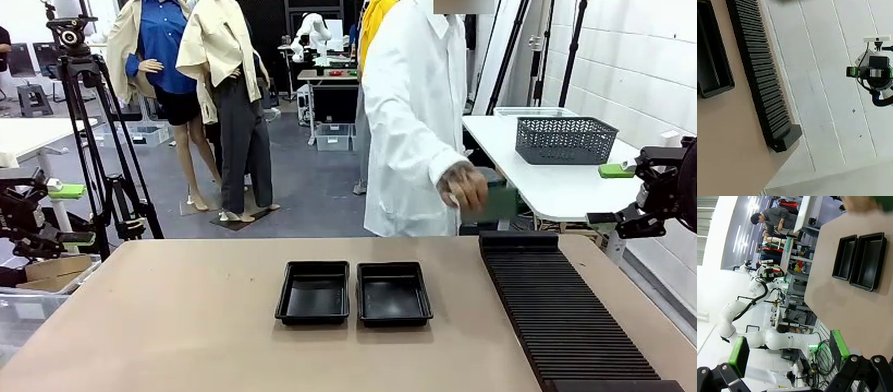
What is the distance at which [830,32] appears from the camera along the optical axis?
6.678ft

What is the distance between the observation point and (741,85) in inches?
32.20

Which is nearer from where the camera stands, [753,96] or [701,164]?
[701,164]

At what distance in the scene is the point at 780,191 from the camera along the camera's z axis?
6.996ft

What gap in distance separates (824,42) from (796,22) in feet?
0.671

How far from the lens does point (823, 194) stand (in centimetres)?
205.8

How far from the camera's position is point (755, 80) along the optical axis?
0.867 metres

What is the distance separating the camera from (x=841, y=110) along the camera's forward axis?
2.061 m

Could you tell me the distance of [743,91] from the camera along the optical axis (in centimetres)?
82.5

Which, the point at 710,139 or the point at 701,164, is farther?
the point at 710,139

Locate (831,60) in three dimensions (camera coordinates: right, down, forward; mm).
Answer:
(210, -217, 2050)

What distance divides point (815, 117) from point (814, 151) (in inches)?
8.06

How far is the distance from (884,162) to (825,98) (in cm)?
50.3

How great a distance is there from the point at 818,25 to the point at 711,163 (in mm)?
1562

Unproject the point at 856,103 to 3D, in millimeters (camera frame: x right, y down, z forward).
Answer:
(352, 28, 2035)

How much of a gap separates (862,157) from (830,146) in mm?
198

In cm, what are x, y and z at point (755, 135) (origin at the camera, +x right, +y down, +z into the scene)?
(-9.2, 8.7, 82.6)

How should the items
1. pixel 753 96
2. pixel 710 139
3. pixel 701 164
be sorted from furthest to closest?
pixel 753 96 → pixel 710 139 → pixel 701 164

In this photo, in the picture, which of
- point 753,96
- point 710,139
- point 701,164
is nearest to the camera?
point 701,164

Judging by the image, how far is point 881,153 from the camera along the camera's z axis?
202.5cm

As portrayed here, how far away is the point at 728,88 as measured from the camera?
0.690m

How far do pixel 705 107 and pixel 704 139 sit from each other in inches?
2.56
